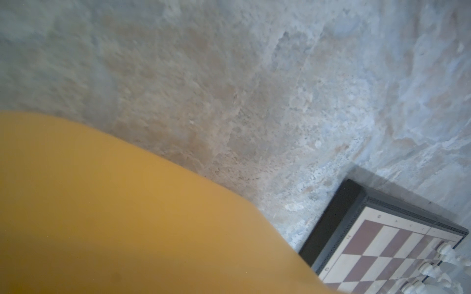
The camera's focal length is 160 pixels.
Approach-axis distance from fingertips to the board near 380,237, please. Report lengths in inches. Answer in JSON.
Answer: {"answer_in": 1.4}
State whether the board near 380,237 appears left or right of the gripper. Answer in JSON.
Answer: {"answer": "right"}
